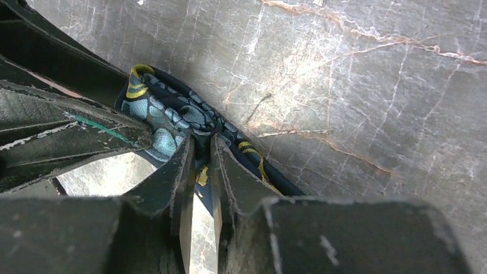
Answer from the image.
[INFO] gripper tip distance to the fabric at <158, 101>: 30 millimetres.
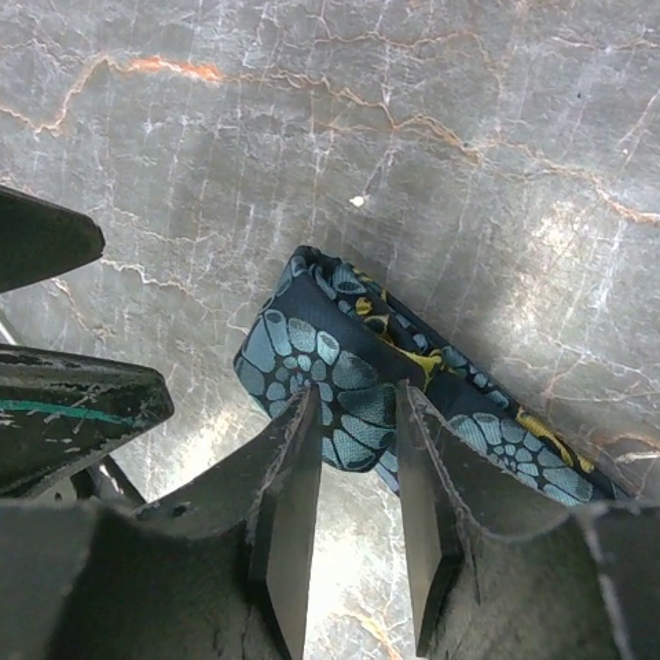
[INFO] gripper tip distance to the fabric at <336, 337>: 17 millimetres.
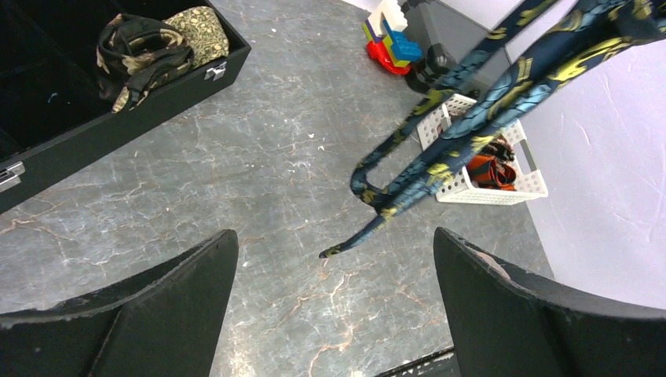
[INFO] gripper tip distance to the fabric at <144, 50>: 306 millimetres.
